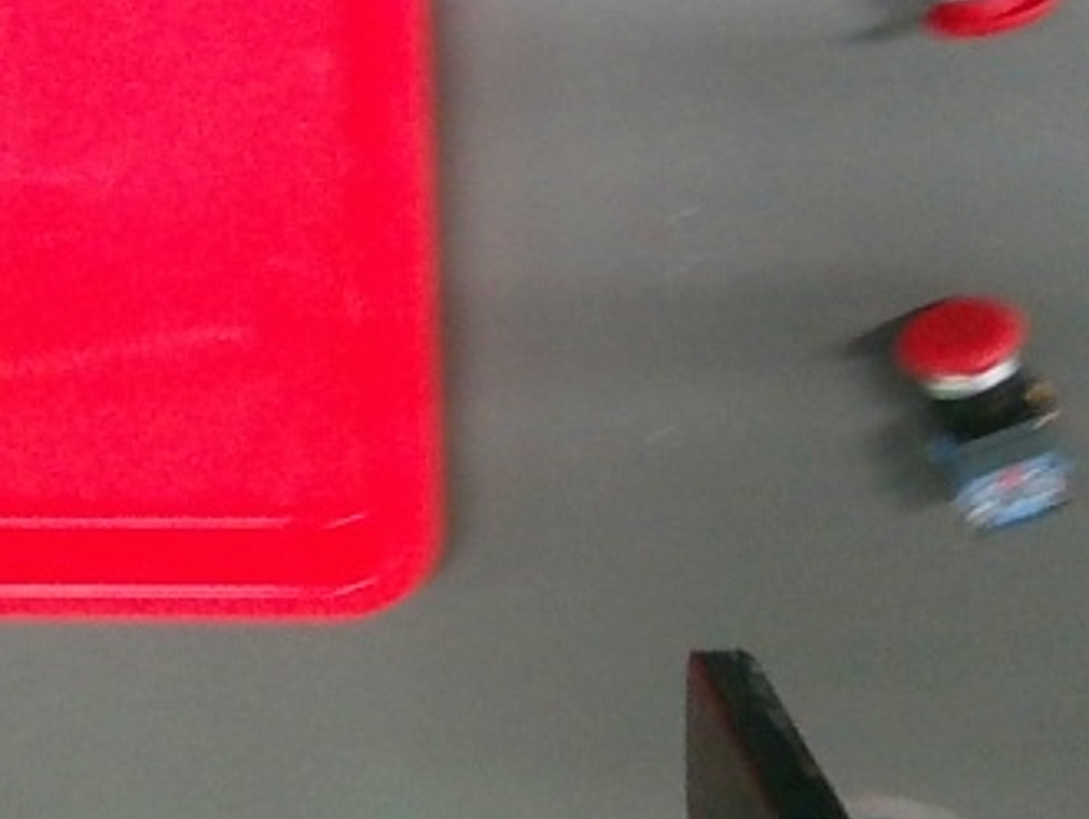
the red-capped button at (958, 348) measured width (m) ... 0.040
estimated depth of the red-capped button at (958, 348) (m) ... 0.431
